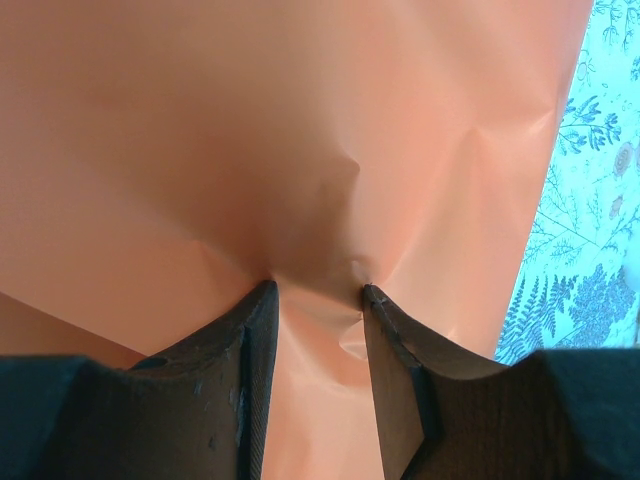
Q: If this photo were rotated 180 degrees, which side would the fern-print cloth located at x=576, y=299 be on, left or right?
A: left
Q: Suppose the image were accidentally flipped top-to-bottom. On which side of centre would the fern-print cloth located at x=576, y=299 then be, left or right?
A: right
